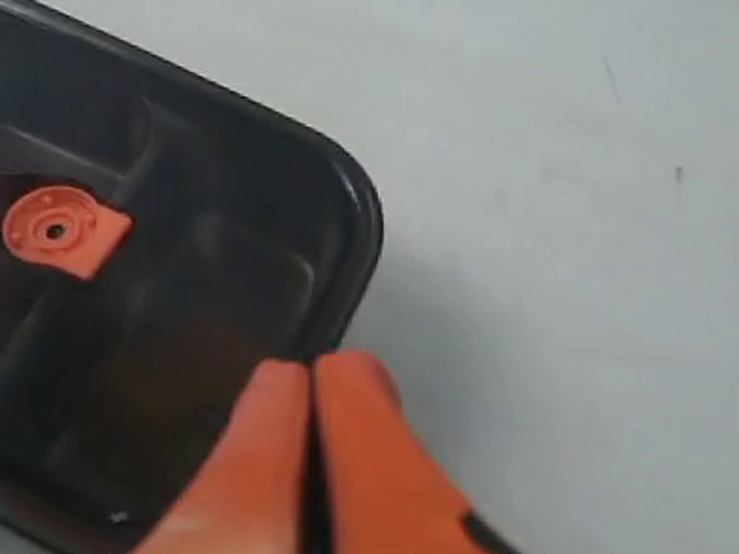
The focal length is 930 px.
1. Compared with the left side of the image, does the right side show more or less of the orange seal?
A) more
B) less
B)
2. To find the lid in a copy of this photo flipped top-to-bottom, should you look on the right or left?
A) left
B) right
A)
